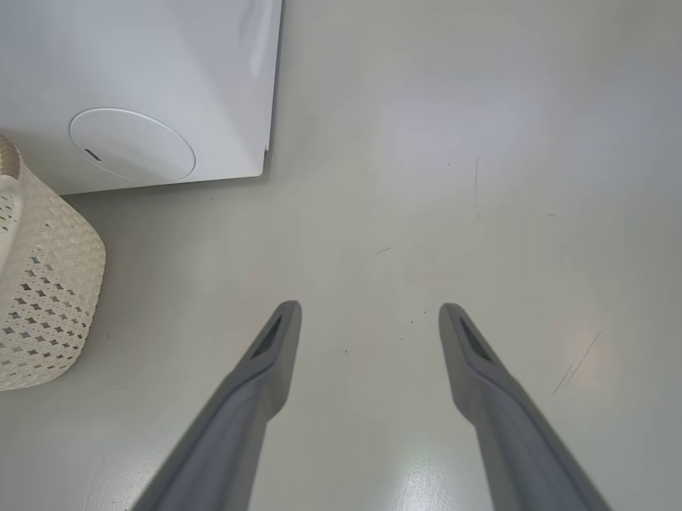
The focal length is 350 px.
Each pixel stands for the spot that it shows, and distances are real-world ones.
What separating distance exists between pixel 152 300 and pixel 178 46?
0.731 feet

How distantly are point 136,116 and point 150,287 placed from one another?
157 mm

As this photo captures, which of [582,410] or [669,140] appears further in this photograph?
[669,140]

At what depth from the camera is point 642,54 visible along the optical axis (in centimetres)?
38.0

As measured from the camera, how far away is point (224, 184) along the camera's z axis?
380 millimetres

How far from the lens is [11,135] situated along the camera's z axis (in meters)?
0.291

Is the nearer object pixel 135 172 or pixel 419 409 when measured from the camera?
pixel 419 409

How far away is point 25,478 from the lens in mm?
285

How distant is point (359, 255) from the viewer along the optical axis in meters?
0.326

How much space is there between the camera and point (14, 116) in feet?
0.897

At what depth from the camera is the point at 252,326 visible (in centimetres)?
31.2

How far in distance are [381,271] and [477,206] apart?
0.371 feet

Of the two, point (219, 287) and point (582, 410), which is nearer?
point (582, 410)

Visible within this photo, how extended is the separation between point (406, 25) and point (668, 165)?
1.130ft

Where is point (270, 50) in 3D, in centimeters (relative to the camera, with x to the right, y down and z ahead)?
(-8.0, -23.4, 39.5)

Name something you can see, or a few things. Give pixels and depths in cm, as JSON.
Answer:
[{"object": "washing machine", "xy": [117, 63], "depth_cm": 23.6}]

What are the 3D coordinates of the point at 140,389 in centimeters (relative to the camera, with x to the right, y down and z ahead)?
(-17.2, 11.5, 30.4)

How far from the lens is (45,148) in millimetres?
308
